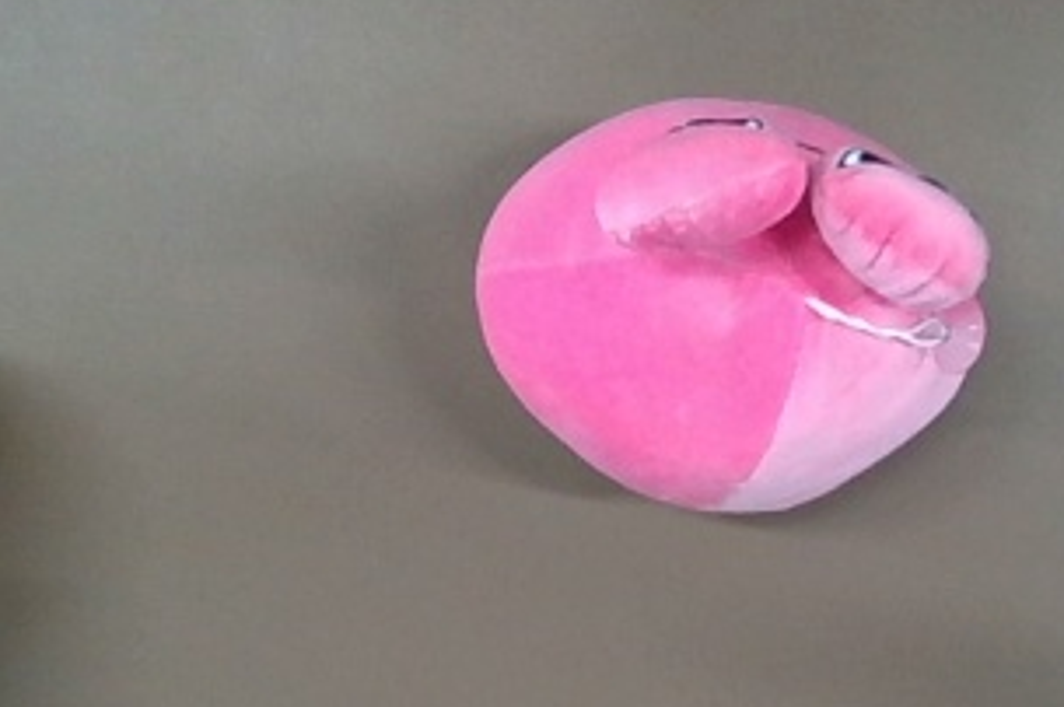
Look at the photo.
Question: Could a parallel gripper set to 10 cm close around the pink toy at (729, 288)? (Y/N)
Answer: N

